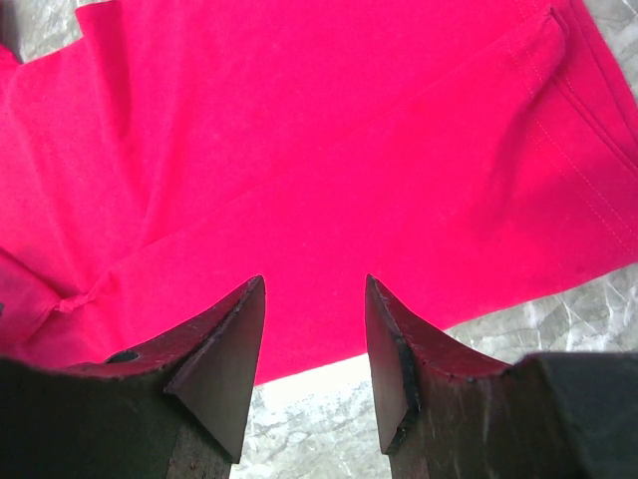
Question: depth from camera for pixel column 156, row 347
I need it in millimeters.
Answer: About 82 millimeters.

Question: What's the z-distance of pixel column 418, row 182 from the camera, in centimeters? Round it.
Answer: About 24 centimeters.

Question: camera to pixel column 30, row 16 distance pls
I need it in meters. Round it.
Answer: About 0.34 meters.

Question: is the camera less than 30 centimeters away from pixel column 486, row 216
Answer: Yep.

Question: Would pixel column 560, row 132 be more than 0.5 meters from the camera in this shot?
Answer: Nope.

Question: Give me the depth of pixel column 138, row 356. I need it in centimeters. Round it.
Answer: About 8 centimeters.

